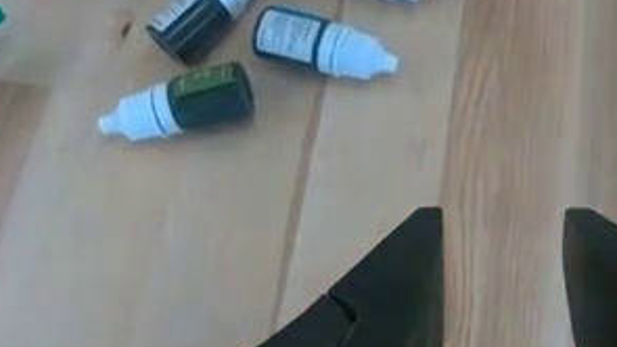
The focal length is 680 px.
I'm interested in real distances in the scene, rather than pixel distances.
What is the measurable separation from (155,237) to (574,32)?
15.7 cm

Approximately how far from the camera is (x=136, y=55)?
0.839 feet

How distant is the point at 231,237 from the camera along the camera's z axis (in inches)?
8.95

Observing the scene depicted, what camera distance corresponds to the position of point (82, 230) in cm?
23.8

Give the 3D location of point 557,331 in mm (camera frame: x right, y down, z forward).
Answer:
(74, 48, 198)

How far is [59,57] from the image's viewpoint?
0.856 feet

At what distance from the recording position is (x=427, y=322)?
80 millimetres

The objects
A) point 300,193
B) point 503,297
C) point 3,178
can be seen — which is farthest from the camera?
point 3,178

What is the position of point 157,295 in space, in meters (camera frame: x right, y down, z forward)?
(-0.045, 0.037, 0.226)

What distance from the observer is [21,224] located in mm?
242

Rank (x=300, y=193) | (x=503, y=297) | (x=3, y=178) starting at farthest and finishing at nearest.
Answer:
(x=3, y=178) > (x=300, y=193) > (x=503, y=297)

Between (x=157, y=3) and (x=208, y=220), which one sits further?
(x=157, y=3)

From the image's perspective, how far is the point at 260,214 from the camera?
0.747 ft

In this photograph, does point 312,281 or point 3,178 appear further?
point 3,178

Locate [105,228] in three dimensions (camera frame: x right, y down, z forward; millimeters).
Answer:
(-63, 17, 236)

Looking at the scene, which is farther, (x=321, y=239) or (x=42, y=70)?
(x=42, y=70)

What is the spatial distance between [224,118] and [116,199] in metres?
0.04

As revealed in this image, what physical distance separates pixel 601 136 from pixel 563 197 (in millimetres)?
25

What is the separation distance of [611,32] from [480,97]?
0.05 metres

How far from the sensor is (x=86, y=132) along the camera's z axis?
249mm

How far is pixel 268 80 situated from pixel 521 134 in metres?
0.09

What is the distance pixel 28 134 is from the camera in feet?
0.83

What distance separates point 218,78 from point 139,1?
6.1 centimetres
